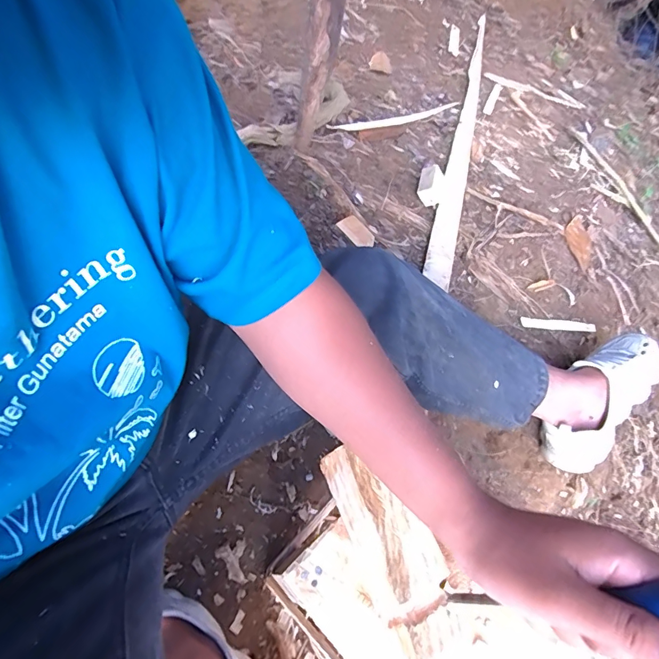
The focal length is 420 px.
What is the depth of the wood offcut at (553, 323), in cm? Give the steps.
Edge pixels: (520, 322), (595, 328)
Real size ≈ 14.9 cm
Apparent size = √((595 − 520)² + (328 − 322)²) = 75 px
Depth = focal length × real size / apparent size = 420 × 14.9 / 75 = 83.4 cm
